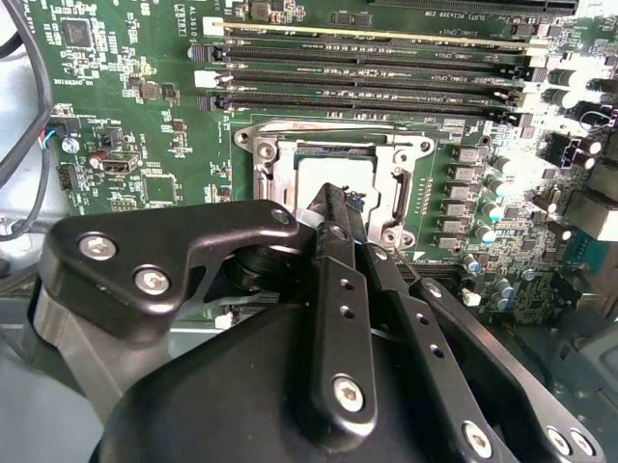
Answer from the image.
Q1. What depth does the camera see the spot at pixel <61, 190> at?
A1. 21.7cm

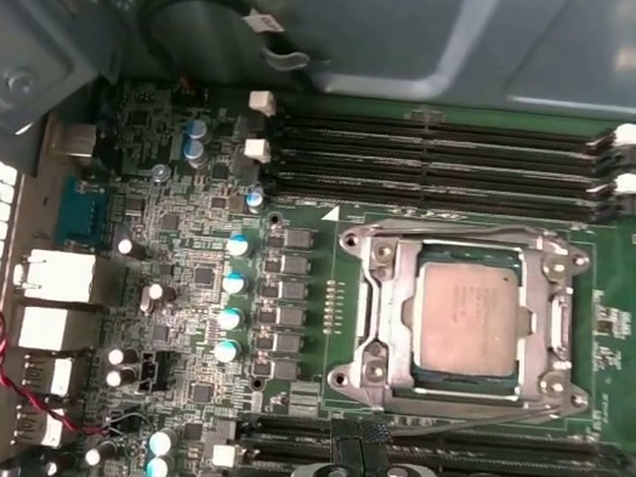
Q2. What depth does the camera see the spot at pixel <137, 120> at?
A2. 20.8cm

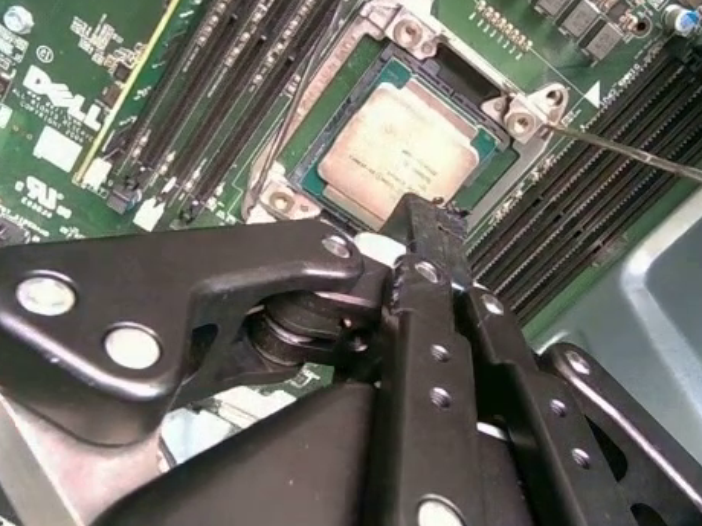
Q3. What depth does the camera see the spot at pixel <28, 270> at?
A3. 7.3cm

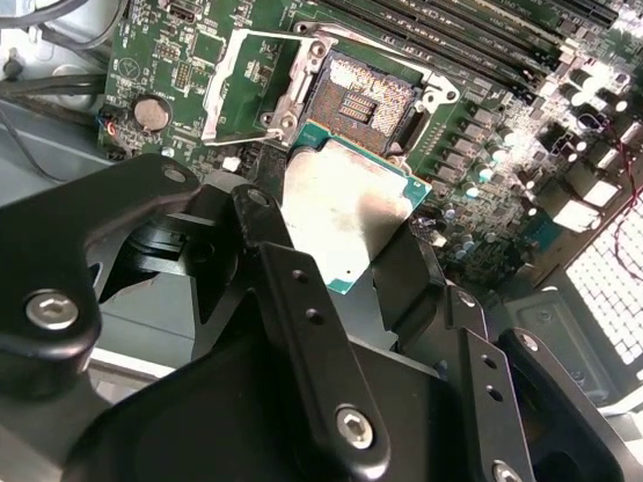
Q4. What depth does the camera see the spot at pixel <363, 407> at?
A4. 6.8cm

